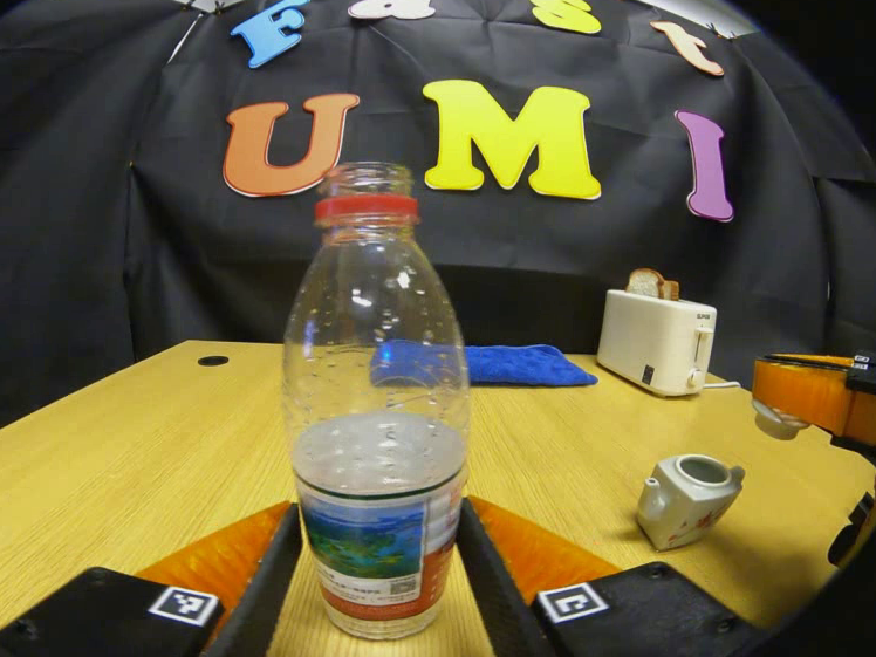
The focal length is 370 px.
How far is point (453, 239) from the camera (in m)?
0.633
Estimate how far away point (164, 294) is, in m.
0.730
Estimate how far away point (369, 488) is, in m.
0.102
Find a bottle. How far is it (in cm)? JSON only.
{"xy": [373, 343], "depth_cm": 10.0}
